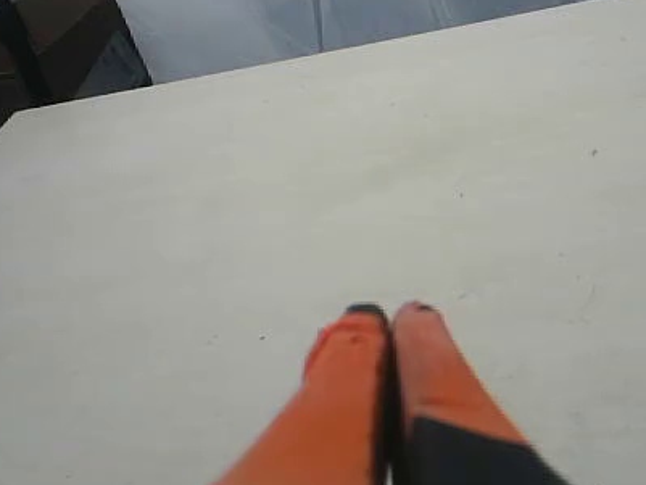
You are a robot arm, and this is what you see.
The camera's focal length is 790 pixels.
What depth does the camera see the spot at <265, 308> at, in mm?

439 mm

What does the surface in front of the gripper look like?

It is a pale, off-white flat surface with a few small dark specks.

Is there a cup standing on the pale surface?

No, there is no cup on it.

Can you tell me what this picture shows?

A pair of orange and black gripper fingers reaches over an empty off-white tabletop, with a greyish area and something dark brown beyond its far edge.

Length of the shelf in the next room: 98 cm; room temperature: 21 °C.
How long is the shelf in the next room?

98 cm

